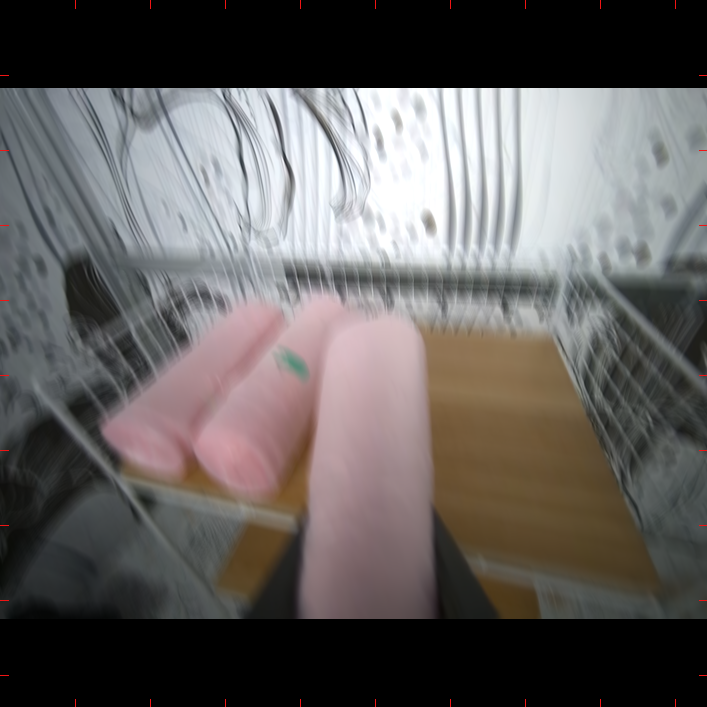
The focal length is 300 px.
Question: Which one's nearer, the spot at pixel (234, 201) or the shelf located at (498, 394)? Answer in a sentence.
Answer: Of the shelf located at (498, 394) and the spot at pixel (234, 201), the one nearer the lens is the shelf located at (498, 394).

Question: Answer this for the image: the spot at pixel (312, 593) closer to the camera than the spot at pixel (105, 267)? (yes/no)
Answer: yes

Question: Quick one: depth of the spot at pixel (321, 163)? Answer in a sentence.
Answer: The camera's distance to the spot at pixel (321, 163) comes out to 14.8 inches.

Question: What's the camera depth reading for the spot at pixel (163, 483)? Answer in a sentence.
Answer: From where the picture was taken, the spot at pixel (163, 483) is about 7.4 inches away.

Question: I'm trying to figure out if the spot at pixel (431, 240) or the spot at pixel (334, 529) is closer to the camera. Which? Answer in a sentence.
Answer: Comparing the spot at pixel (431, 240) with the spot at pixel (334, 529), the nearer to the camera is the spot at pixel (334, 529).

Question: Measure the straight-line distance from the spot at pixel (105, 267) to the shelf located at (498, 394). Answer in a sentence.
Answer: The estimated distance from the shelf located at (498, 394) to the spot at pixel (105, 267) is 25.7 inches.

